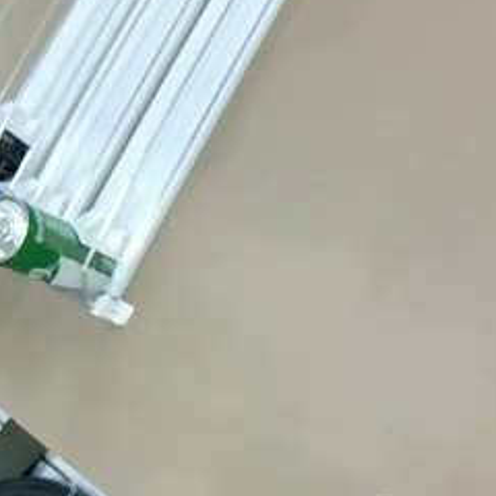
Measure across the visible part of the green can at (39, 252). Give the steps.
True size ≈ 4.7 cm
Edges: (30, 273), (57, 217)
Apparent size = √((57 - 30)² + (273 - 217)²) = 62 px
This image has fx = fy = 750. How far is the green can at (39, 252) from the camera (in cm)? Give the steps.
Distance from the camera = focal length · true size / apparent size = 750 · 4.7 / 62 = 56.9 cm
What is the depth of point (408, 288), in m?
0.540
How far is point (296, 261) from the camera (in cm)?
58.1
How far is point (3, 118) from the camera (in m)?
0.733
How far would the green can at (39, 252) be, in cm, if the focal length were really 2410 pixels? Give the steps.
Distance from the camera = focal length · true size / apparent size = 2410 · 4.7 / 62 = 182.7 cm
